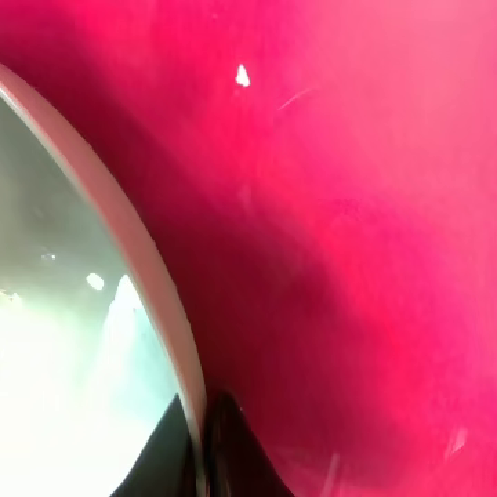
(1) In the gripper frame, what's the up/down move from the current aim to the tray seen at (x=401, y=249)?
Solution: Up: 4.1 cm.
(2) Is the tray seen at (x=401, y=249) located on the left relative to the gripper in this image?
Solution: No.
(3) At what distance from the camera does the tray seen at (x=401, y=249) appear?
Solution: 7.2 cm.
